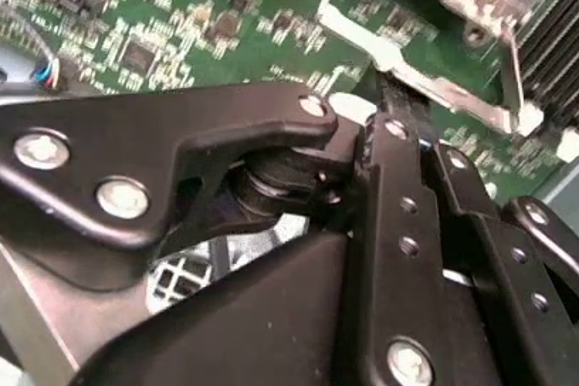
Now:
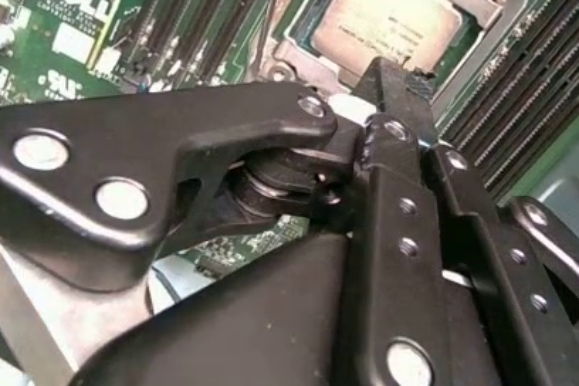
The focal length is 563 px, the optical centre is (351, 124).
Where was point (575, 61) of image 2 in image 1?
out of view
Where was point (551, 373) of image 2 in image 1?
on the gripper
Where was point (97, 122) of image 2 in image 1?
on the gripper
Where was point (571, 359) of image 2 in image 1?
on the gripper
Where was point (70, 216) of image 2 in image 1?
on the gripper
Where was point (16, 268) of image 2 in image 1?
on the gripper
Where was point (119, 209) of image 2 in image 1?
on the gripper
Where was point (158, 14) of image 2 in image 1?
out of view
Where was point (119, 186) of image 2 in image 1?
on the gripper
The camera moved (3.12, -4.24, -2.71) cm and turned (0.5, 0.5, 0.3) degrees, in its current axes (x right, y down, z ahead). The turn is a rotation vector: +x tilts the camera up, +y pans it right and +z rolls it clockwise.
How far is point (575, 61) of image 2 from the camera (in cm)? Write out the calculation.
Match in image 1: out of view, so can't triangulate
Depth by eye: about 20.4 cm
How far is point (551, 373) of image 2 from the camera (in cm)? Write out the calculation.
Match in image 1: it moves with the camera, so can't triangulate
Depth by eye: about 7.2 cm
